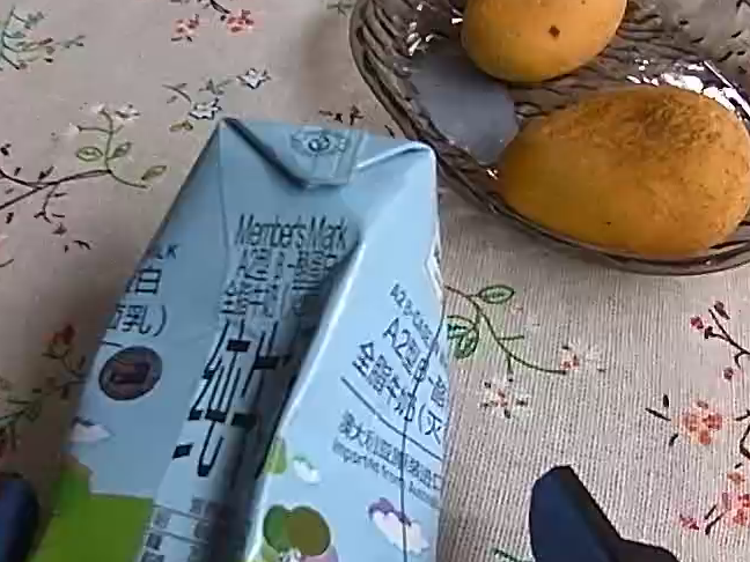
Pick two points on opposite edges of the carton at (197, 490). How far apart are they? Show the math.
Actual span ≈ 5.4 cm
Edge pixels: (65, 451), (433, 560)
Apparent span = √((433 − 65)² + (560 − 451)²) = 384 px
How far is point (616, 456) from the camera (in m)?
0.130
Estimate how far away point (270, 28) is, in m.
0.218
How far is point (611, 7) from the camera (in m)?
0.188
